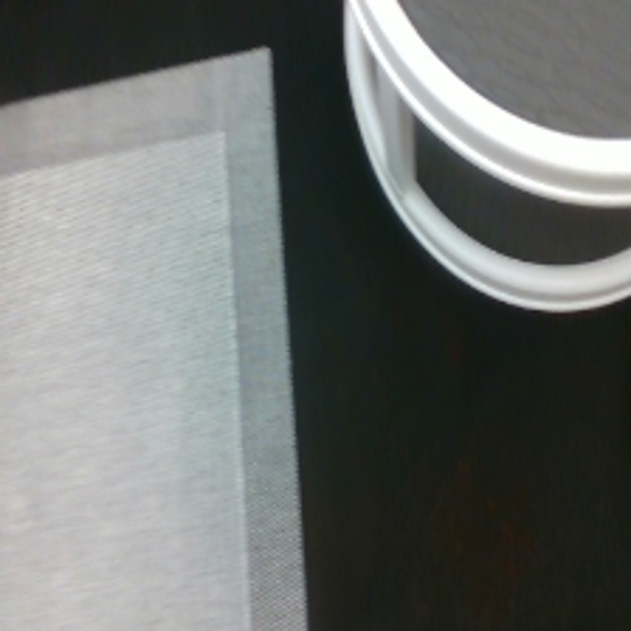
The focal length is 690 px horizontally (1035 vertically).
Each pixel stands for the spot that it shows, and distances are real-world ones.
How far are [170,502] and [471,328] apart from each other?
0.241 metres

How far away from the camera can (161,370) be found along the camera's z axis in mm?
537

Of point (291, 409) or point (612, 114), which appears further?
point (291, 409)

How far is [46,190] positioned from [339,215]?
0.243 metres

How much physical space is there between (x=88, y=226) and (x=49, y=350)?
0.073m

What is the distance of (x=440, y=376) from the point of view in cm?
50.7

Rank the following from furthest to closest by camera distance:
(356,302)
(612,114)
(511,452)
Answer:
(356,302)
(511,452)
(612,114)

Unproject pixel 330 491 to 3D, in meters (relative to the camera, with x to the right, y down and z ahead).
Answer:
(0.004, 0.085, 0.505)

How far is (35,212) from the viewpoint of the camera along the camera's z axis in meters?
0.572

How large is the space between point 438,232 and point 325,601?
0.193 metres

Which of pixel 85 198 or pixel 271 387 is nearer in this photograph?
pixel 271 387

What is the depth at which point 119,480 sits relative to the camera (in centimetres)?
52.9

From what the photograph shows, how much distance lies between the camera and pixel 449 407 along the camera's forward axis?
50.3 centimetres

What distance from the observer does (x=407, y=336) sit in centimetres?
51.5

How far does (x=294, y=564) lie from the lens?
19.74 inches

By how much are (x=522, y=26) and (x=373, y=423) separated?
0.736 ft

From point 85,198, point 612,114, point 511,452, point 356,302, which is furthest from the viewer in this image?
point 85,198

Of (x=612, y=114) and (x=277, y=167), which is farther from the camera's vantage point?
(x=277, y=167)

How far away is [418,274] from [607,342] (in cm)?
13.6

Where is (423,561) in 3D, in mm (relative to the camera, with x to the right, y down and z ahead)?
(69, 116, 489)

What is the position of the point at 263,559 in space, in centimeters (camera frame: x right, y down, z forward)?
(-4.5, 11.8, 50.5)

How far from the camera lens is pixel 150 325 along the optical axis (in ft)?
1.785

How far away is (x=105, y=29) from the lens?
23.21 inches
